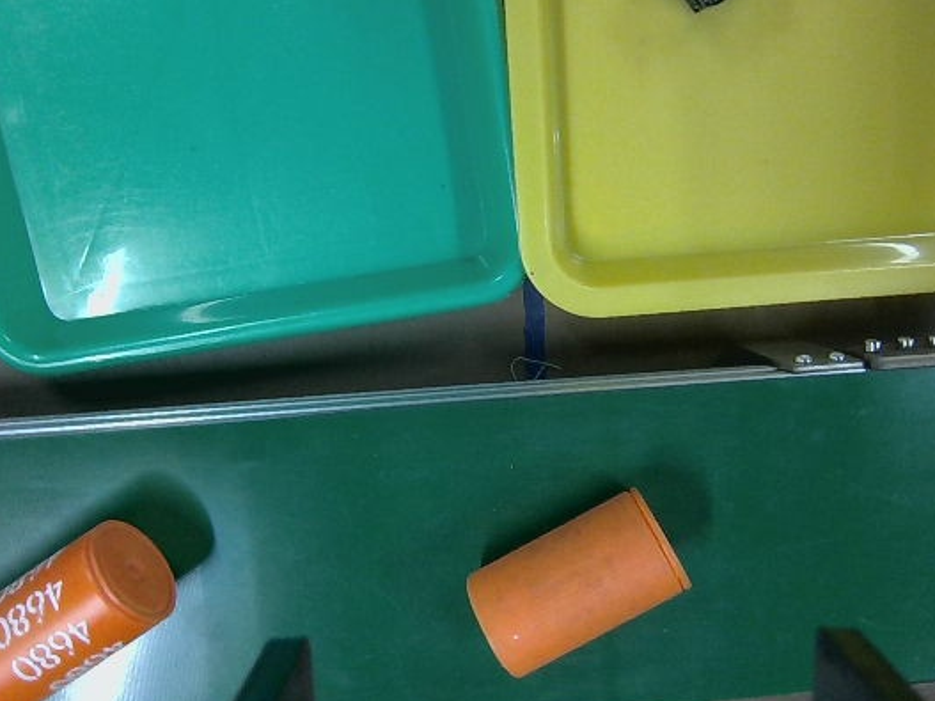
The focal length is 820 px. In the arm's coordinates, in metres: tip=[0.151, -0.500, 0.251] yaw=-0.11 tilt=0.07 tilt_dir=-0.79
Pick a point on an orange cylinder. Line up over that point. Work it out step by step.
Orange cylinder: at (105, 590)
Where the gripper would land: (503, 435)
Error right in the image ≈ -0.155 m
Error up in the image ≈ -0.049 m
Image right, in the arm's axes = (cos(yaw), sin(yaw)) = (cos(-0.11), sin(-0.11)) = (0.994, -0.110)
Image up, in the arm's axes = (-sin(yaw), cos(yaw)) = (0.110, 0.994)
Move = error right × image right + error up × image up = -0.155 × (0.994, -0.110) + (-0.049) × (0.110, 0.994) = (-0.159, -0.032) m
Goal = tip + move = (0.151, -0.500) + (-0.159, -0.032) = (-0.008, -0.532) m
Distance to move = √((-0.159)² + (-0.032)²) = 0.162 m
Already lined up (within 0.02 m)? 0.162 ≥ 0.02, so no
